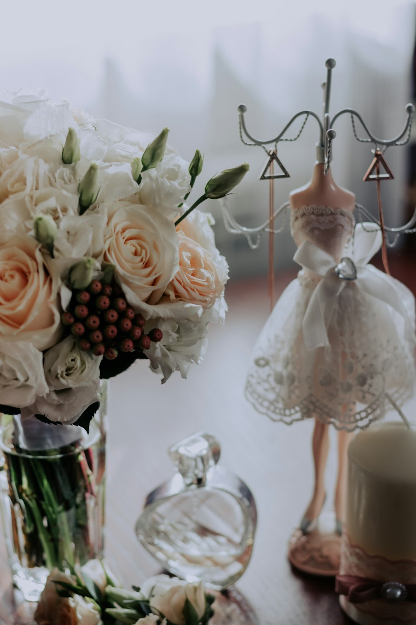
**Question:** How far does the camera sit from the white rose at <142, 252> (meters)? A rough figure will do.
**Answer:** 0.54 m

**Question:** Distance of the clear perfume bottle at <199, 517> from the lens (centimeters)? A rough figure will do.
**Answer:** 71 cm

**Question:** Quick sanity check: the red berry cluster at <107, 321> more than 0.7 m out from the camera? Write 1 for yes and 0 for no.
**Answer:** 0

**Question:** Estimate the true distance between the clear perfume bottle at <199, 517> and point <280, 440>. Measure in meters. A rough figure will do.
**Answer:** 0.12 m

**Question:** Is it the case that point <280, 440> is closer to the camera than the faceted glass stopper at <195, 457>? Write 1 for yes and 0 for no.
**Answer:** 0

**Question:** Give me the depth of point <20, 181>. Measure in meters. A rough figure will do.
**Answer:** 0.54 m

